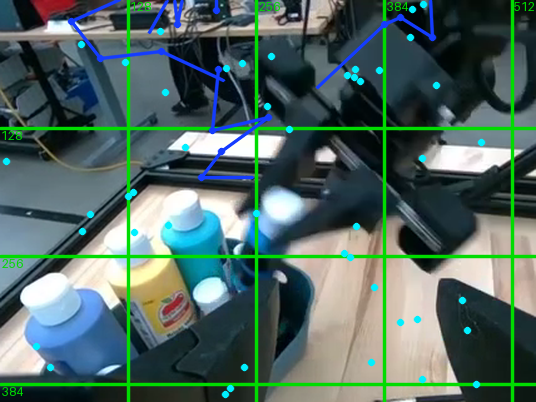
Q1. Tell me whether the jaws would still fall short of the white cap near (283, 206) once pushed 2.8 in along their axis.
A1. yes

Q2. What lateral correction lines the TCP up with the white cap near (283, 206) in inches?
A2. 1.4 in left

